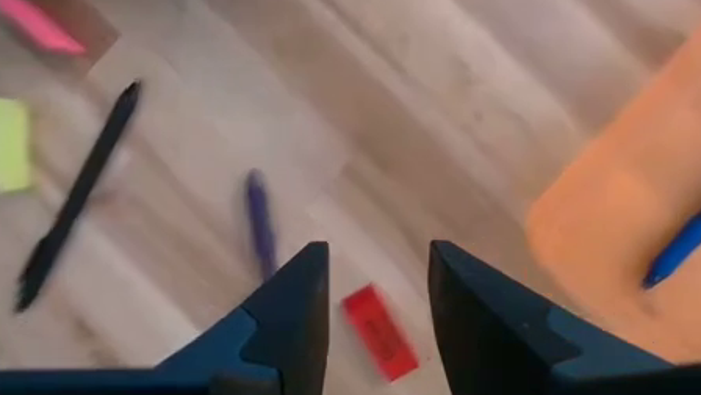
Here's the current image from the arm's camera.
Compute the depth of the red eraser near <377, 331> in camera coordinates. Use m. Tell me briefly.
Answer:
Depth: 0.274 metres.
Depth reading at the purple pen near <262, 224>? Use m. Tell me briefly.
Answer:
Looks like 0.270 metres.
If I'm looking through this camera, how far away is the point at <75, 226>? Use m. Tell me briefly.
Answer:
I'd estimate 0.278 metres.
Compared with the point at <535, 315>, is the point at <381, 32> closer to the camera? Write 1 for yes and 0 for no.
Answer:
0
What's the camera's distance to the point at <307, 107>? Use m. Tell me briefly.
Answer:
It's 0.270 metres away.
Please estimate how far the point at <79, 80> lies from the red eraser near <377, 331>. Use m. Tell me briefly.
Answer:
Roughly 0.212 metres in a straight line.
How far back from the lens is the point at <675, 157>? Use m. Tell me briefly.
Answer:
It's roughly 0.267 metres from the lens.
